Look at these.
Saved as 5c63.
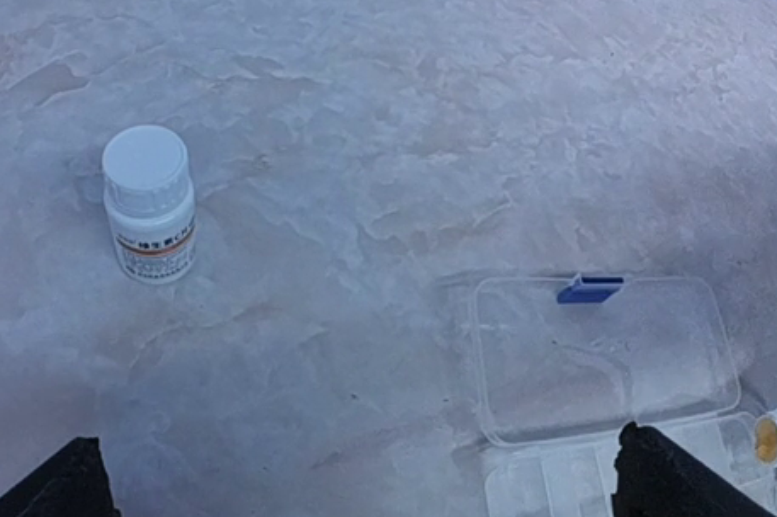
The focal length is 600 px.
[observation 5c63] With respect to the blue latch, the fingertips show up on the left side of the frame.
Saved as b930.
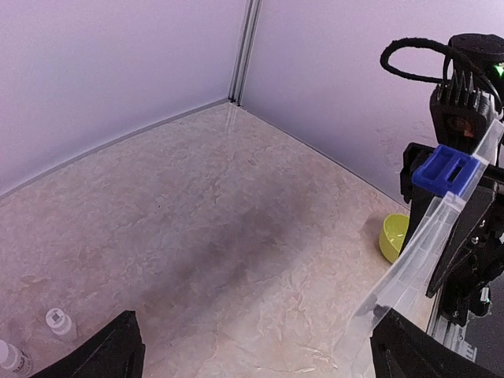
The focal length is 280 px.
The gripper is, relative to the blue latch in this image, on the left.
